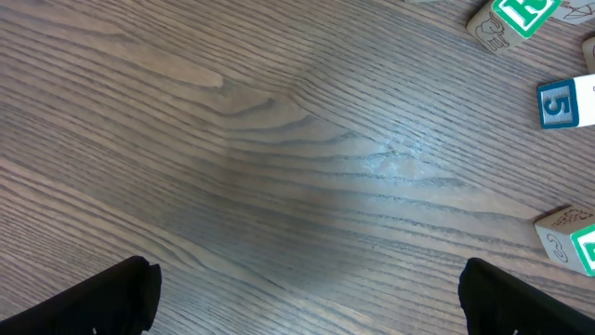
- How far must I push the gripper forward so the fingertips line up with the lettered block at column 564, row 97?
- 0.114 m or so.
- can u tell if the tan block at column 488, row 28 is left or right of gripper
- Going by the photo, right.
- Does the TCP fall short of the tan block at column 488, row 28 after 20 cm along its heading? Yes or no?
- no
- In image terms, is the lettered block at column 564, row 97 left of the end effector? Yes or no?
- no
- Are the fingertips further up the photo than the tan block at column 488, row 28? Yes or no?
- No.
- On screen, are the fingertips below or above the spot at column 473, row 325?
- The fingertips appear above the spot at column 473, row 325 in the photo.
